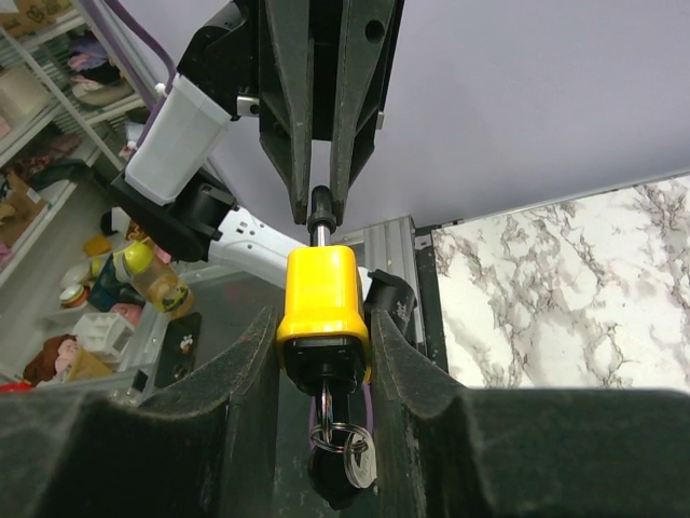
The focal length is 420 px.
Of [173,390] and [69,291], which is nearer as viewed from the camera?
[173,390]

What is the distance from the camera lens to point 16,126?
6.461 ft

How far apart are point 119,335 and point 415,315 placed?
5.359 feet

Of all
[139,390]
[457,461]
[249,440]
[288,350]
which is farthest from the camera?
[139,390]

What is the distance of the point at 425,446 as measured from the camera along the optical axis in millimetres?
48

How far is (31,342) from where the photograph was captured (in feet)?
6.99

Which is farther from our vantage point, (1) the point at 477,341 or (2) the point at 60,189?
(2) the point at 60,189

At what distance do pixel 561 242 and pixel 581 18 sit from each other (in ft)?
1.02

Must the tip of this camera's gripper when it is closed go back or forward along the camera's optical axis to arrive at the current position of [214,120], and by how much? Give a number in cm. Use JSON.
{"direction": "forward", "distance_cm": 20.1}

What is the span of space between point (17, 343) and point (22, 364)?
0.339 ft

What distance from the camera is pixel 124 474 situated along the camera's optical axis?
1.56 inches

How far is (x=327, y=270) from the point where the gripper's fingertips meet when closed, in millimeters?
21

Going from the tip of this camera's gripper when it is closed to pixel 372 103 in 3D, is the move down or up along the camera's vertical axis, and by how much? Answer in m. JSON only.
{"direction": "up", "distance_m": 0.098}

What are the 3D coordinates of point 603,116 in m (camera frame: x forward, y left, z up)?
(0.649, -0.396, 0.225)

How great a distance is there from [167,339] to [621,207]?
824 millimetres

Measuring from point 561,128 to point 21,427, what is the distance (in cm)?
76.4

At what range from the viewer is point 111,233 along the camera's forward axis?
8.473 feet

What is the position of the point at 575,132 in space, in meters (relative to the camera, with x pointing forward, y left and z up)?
(0.670, -0.363, 0.206)

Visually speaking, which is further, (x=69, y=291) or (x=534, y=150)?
(x=69, y=291)

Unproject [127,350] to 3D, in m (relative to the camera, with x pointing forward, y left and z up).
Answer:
(0.829, 0.434, -0.175)

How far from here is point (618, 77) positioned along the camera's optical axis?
0.61m

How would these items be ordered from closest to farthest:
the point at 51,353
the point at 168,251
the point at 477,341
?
the point at 168,251, the point at 477,341, the point at 51,353

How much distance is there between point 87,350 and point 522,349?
180.4 cm

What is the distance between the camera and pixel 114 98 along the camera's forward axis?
81.07 inches

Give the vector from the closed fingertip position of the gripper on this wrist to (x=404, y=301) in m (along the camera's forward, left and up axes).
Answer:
(0.386, -0.078, -0.031)

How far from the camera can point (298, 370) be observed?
126 millimetres

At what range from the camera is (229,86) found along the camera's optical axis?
0.31 m
